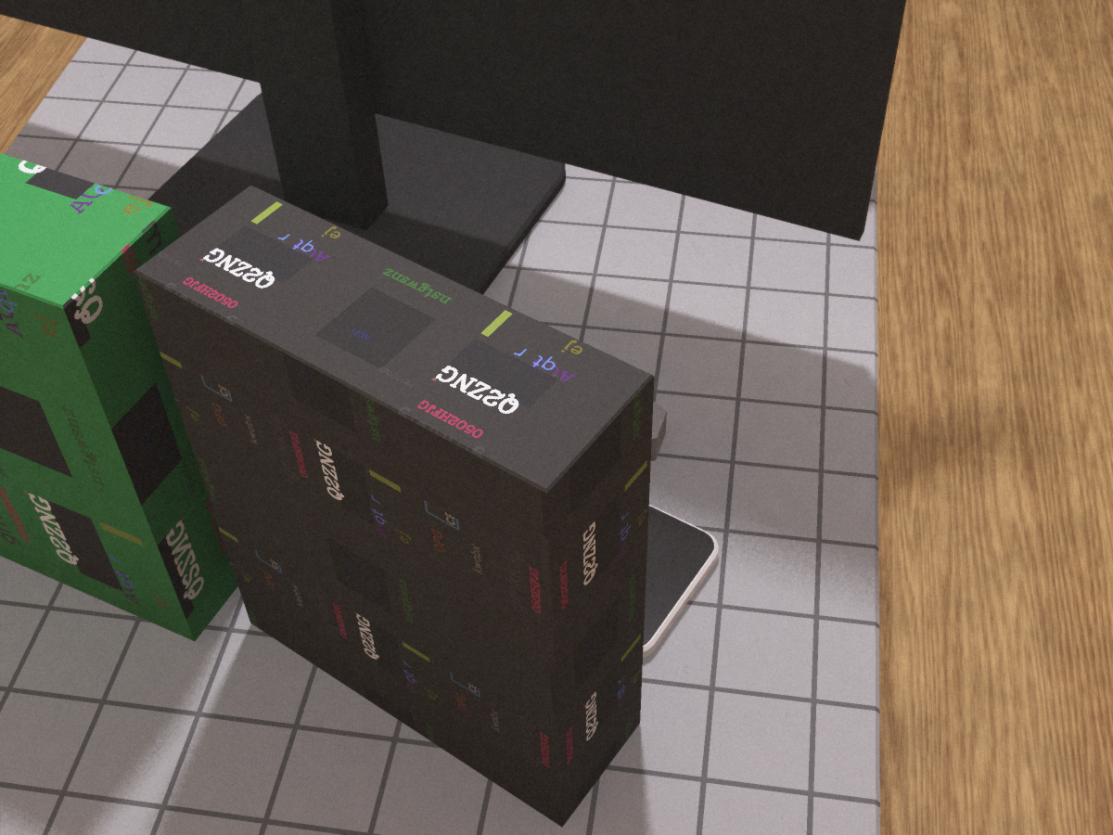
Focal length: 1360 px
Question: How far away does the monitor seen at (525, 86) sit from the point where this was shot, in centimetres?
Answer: Approximately 69.4cm.

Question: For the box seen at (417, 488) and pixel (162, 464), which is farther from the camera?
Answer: Pixel (162, 464).

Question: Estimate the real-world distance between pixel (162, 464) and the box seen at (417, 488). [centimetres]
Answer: Approximately 15.5cm.

